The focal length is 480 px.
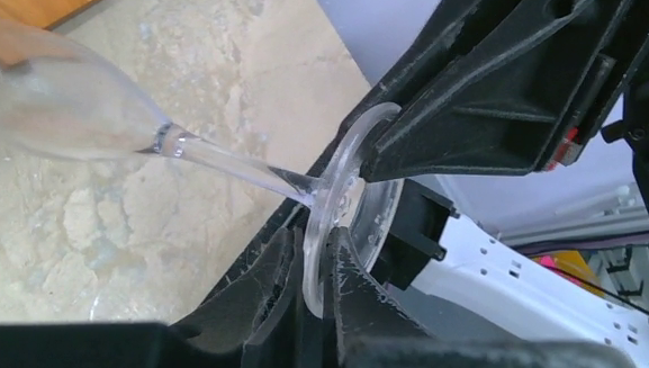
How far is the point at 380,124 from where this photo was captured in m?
0.147

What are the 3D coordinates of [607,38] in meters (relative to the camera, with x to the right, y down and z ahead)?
(0.099, -0.050, 0.161)

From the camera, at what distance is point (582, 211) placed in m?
0.670

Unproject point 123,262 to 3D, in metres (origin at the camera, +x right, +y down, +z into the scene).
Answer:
(-0.151, 0.059, 0.372)

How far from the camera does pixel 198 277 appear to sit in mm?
413

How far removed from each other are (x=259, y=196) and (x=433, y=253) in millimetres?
181

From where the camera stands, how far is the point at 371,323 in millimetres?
78

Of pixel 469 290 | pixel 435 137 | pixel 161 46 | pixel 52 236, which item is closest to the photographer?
pixel 435 137

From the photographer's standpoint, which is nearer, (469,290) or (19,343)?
(19,343)

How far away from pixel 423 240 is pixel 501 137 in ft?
0.712

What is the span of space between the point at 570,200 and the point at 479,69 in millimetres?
604

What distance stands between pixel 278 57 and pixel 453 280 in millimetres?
304

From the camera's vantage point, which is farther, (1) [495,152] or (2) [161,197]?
(2) [161,197]

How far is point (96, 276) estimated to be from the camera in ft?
1.169

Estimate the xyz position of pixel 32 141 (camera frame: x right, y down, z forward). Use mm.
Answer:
(-205, -30, 343)

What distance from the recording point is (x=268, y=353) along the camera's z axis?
0.059 m

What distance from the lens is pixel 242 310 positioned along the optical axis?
0.084 metres

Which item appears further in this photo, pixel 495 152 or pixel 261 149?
pixel 261 149

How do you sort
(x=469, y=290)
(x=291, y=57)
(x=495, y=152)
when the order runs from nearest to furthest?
(x=495, y=152) → (x=469, y=290) → (x=291, y=57)

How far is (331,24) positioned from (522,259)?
0.380 m

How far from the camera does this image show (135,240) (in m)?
0.382

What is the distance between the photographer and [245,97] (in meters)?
0.490

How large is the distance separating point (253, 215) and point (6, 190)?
0.203m
